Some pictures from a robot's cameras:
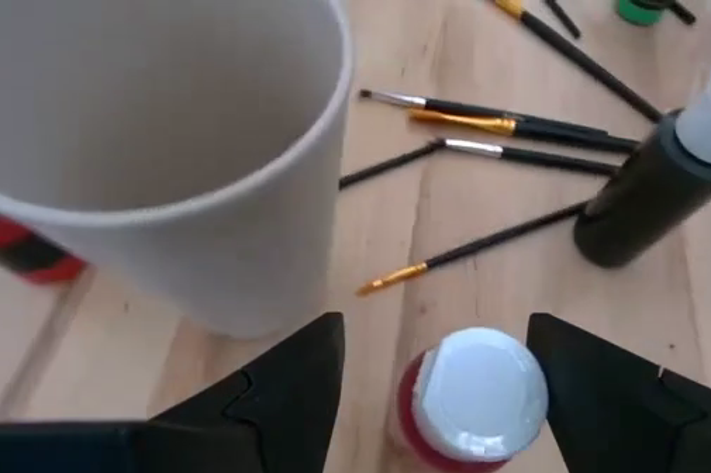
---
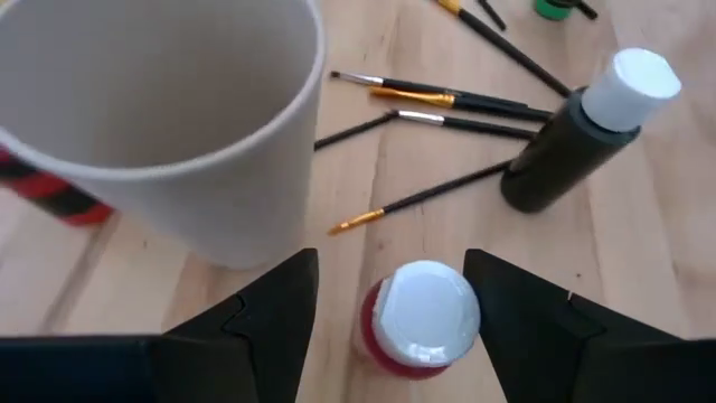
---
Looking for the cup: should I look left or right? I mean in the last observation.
left
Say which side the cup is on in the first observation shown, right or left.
left
